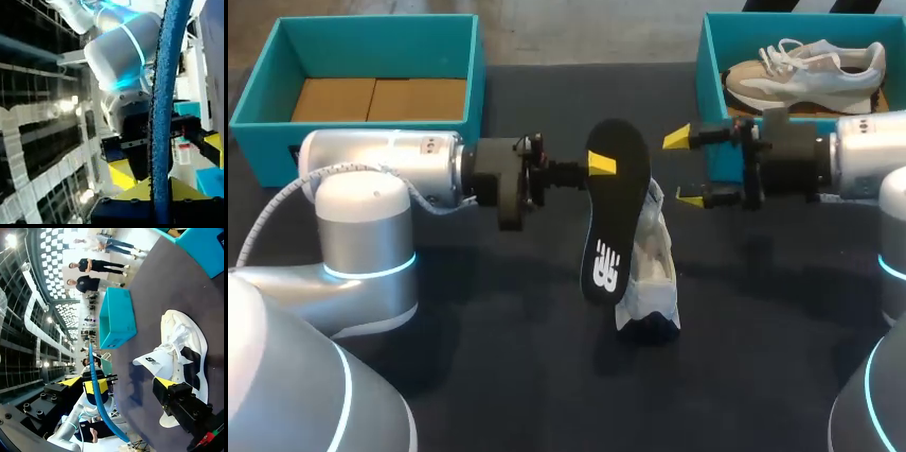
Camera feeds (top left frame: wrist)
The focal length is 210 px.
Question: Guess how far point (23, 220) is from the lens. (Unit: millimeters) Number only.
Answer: 4495

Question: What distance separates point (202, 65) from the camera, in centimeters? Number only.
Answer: 133

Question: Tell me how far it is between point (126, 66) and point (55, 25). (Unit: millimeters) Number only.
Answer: 6730

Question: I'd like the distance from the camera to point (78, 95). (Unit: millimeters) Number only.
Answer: 7541

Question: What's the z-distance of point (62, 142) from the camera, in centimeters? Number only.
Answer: 669

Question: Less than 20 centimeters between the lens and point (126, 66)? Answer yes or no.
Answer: no

